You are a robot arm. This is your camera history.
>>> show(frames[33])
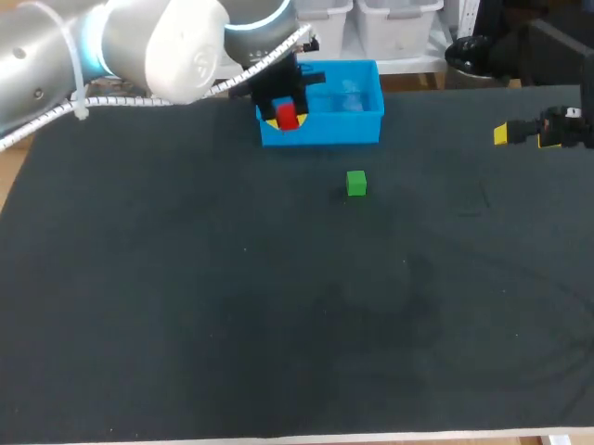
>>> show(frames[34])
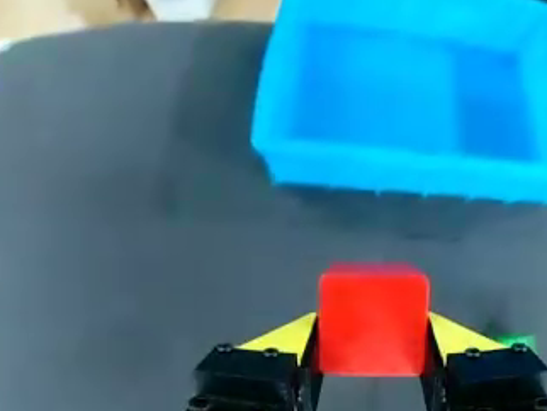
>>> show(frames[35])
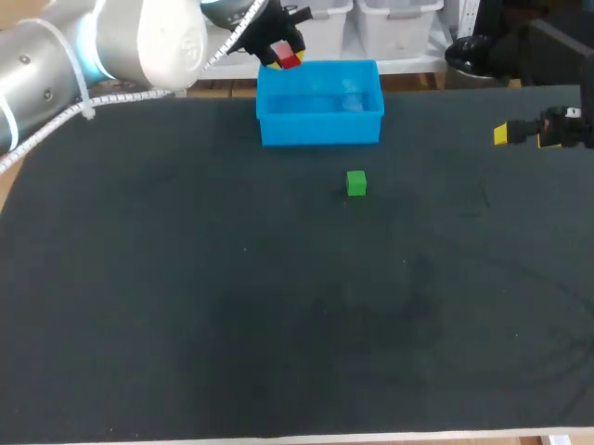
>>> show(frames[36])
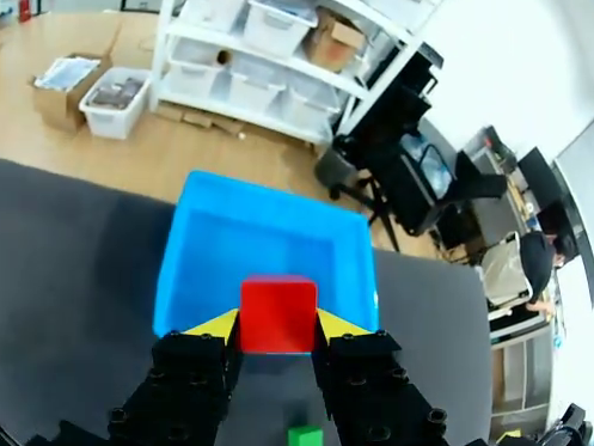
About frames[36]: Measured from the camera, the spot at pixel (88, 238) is 21.5 cm away.
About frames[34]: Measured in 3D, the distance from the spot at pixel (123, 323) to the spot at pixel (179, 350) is 4.7 cm.
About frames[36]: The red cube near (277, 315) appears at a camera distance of 11.0 cm.
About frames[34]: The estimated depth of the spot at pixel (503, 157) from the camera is 24.2 cm.
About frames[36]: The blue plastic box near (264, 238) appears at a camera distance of 32.3 cm.
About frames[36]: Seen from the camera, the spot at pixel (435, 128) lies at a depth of 180.5 cm.
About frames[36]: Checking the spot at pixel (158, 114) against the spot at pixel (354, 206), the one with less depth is the spot at pixel (158, 114).
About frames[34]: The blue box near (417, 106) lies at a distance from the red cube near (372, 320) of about 21.3 cm.
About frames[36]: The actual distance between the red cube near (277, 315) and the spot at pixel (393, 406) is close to 6.6 cm.
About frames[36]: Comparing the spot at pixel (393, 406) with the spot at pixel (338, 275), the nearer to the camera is the spot at pixel (393, 406).
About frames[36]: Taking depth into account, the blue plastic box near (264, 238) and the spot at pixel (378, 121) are 140.4 cm apart.
